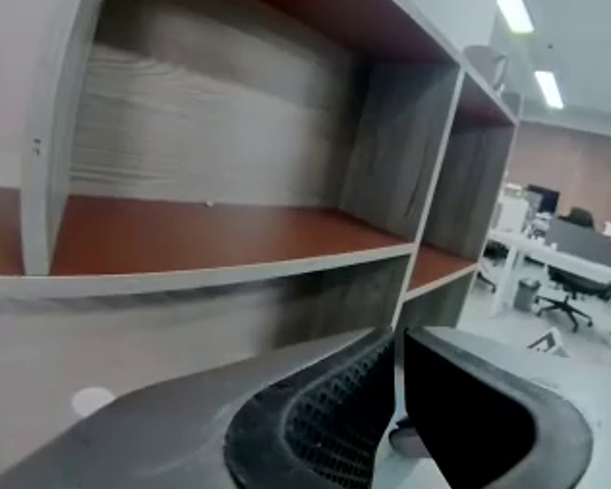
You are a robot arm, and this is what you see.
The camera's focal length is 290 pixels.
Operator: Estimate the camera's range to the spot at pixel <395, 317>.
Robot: Around 13.4 in
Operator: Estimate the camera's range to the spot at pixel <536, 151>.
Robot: Around 131.4 in
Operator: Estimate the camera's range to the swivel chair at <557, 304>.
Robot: Around 89.2 in
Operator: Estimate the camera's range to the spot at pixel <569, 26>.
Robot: Around 57.9 in
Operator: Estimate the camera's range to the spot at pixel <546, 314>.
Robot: Around 93.5 in
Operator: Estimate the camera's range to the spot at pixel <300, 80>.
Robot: Around 11.5 in
